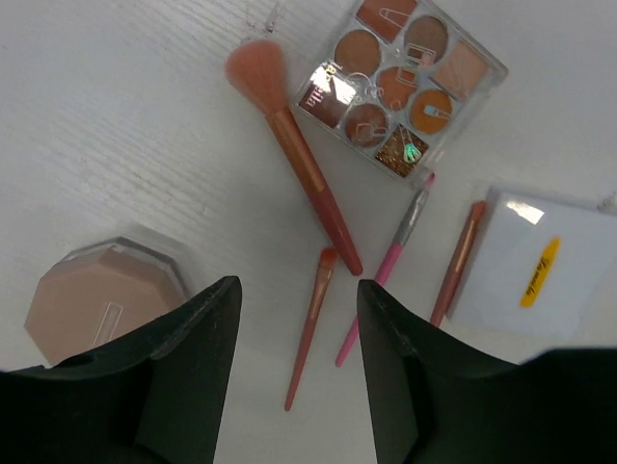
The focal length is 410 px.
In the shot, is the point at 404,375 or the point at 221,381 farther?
the point at 221,381

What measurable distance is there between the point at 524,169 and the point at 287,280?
0.423 feet

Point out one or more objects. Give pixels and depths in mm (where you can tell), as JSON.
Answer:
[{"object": "copper pencil", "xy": [458, 264], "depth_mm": 207}, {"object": "large fluffy brush", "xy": [297, 160], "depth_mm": 180}, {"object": "pink brush", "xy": [389, 262], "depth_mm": 207}, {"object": "clear palette", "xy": [401, 77]}, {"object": "thin orange brush", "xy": [313, 327], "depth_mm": 218}, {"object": "white card", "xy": [552, 259], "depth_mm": 204}]

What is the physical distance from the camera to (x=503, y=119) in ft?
0.610

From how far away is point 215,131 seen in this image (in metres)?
0.178

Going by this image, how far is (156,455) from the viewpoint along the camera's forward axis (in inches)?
2.85

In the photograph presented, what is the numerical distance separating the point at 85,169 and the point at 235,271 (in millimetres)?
81

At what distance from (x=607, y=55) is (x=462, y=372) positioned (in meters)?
0.189

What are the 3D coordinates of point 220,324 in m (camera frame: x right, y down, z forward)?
(-0.026, 0.027, 0.119)

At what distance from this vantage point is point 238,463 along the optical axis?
9.92 inches

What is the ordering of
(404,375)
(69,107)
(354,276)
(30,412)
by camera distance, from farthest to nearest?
1. (354,276)
2. (69,107)
3. (404,375)
4. (30,412)

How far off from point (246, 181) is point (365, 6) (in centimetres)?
8.8

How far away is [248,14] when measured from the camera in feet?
0.534

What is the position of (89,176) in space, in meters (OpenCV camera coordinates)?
(-0.097, -0.025, 0.181)

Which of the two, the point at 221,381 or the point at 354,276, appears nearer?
the point at 221,381

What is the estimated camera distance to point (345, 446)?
25.4 centimetres

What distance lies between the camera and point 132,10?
15.9 centimetres

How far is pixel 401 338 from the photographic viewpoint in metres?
0.087
